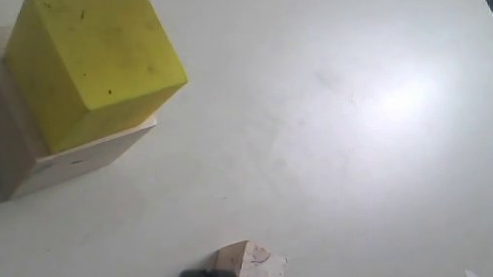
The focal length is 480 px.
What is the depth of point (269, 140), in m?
0.458
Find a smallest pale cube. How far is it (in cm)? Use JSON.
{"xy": [259, 268], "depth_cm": 36.2}
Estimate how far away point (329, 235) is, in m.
0.462
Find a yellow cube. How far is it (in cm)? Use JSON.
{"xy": [93, 61], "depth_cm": 22.4}
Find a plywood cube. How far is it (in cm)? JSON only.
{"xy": [7, 132], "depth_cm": 27.6}
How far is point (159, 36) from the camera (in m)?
0.248
